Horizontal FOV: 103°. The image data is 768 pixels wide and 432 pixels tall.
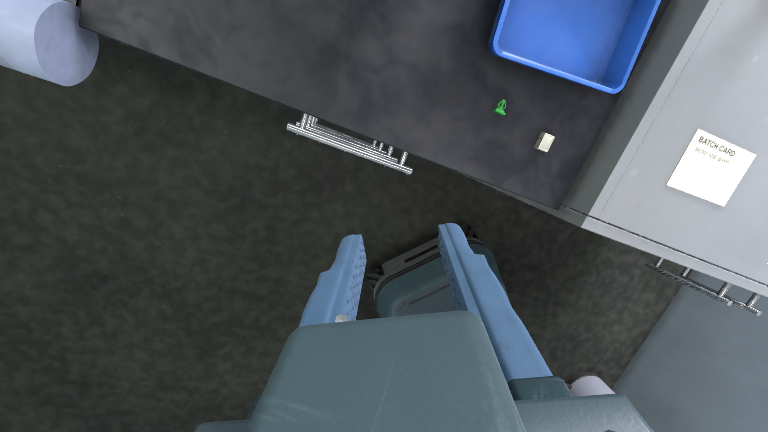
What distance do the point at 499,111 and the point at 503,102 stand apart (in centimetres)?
1.3

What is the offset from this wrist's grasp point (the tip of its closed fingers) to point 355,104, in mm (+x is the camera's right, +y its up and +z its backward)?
(-44, 150, -204)

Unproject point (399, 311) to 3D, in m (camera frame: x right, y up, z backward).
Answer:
(0.054, -0.335, -1.073)

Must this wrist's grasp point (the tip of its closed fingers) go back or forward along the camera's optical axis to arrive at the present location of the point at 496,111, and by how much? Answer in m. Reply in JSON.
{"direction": "forward", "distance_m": 0.228}

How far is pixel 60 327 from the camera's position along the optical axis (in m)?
1.164

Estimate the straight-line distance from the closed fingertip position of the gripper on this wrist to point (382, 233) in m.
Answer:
1.088

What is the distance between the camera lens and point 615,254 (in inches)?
58.26

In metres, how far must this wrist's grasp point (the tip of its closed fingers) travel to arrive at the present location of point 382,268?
1.155

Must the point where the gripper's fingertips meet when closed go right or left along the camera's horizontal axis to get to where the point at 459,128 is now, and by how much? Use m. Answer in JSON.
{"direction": "right", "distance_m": 0.089}

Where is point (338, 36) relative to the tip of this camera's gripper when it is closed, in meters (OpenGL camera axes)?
(-0.061, 0.218, -0.179)

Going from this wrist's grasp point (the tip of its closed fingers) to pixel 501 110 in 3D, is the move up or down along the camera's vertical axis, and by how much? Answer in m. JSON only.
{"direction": "up", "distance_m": 0.152}

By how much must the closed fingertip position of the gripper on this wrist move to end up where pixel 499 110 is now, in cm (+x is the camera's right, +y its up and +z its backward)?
(14.0, 15.1, -22.8)

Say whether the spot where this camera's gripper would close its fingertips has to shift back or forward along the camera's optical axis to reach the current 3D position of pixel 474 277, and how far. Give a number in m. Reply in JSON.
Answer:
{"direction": "back", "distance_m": 0.057}

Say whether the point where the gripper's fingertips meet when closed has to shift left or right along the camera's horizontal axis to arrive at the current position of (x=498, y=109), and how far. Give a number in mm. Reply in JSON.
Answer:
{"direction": "right", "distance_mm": 139}

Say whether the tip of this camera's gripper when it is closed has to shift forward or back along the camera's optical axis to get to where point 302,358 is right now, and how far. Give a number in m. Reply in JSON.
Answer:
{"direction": "back", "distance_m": 0.124}

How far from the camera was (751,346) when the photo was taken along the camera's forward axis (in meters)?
1.326

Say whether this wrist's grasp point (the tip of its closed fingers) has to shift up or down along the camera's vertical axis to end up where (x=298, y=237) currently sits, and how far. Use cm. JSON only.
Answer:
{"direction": "down", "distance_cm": 7.0}

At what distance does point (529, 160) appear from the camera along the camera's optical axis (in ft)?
1.413
